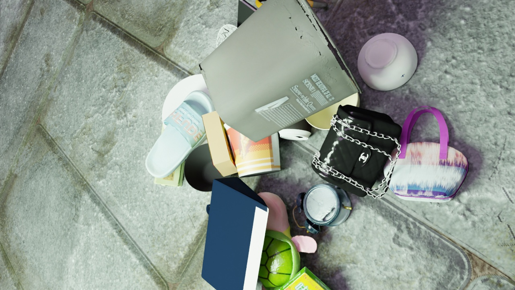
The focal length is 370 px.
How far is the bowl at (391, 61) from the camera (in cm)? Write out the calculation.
Opposite edges: (357, 61), (417, 61)
Physical size ≈ 11.9 cm
Apparent size = 417 - 357 = 60 px
Depth = focal length × physical size / apparent size = 370 × 11.9 / 60 = 73.4 cm
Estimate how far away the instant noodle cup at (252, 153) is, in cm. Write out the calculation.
Opposite edges: (230, 145), (279, 145)
Physical size ≈ 11.0 cm
Apparent size = 279 - 230 = 49 px
Depth = focal length × physical size / apparent size = 370 × 11.0 / 49 = 83.1 cm
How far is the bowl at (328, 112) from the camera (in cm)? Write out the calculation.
Opposite edges: (308, 123), (359, 97)
Physical size ≈ 11.7 cm
Apparent size = √((359 - 308)² + (123 - 97)²) = 57 px
Depth = focal length × physical size / apparent size = 370 × 11.7 / 57 = 75.9 cm
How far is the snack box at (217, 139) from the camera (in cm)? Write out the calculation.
Opposite edges: (209, 112), (227, 176)
Physical size ≈ 15.3 cm
Apparent size = √((227 - 209)² + (176 - 112)²) = 66 px
Depth = focal length × physical size / apparent size = 370 × 15.3 / 66 = 85.8 cm
